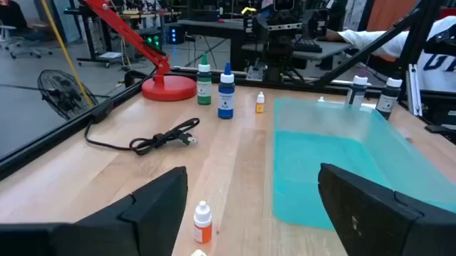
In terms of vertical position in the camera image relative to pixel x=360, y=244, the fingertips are further up.
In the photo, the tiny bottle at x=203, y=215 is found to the left of the gripper.
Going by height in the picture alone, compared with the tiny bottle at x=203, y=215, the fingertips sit higher.
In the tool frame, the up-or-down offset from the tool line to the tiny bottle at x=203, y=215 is 4.3 in down.
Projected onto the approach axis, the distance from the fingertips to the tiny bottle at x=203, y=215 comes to 3.9 in.
